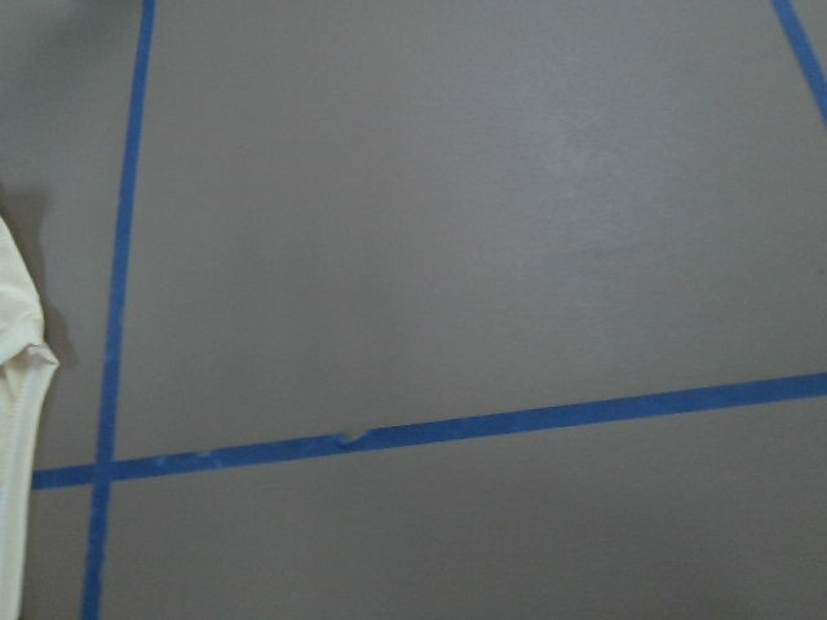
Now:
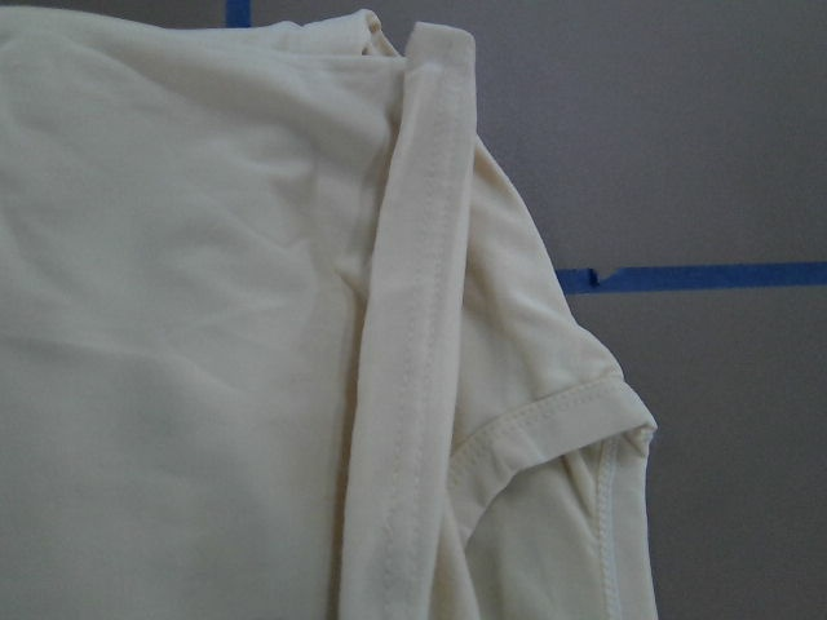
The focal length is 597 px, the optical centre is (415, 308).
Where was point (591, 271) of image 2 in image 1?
[342, 434]
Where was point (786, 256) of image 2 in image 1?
[517, 404]
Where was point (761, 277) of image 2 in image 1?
[490, 426]
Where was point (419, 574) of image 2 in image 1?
out of view
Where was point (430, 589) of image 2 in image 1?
out of view
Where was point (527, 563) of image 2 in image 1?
out of view
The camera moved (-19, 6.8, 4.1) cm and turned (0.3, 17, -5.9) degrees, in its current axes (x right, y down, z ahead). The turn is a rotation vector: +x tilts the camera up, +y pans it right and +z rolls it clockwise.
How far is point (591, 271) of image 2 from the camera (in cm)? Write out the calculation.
In image 1: (342, 434)
Lens distortion: small
Corrected for the turn = (342, 434) rotated by (-0.3, -17, 5.9) degrees = (135, 430)
Shift in x = 135 - 591 = -456 px
Pixels from centre = 135 - 415 = -280 px
Depth = (focal length * move right - pixels from centre * move ahead) / shift = (597 * (-19) - (-280) * 4.1) / (-456) = (-11343 - (-1148)) / (-456) = -10195 / (-456) = 22.4 cm
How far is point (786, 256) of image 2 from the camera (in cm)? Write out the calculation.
In image 1: (517, 404)
Lens distortion: small
Corrected for the turn = (517, 404) rotated by (-0.3, -17, 5.9) degrees = (328, 408)
Shift in x = 328 - 786 = -458 px
Pixels from centre = 328 - 415 = -87 px
Depth = (focal length * move right - pixels from centre * move ahead) / shift = (597 * (-19) - (-87) * 4.1) / (-458) = (-11343 - (-356.7)) / (-458) = -10986.3 / (-458) = 24.0 cm
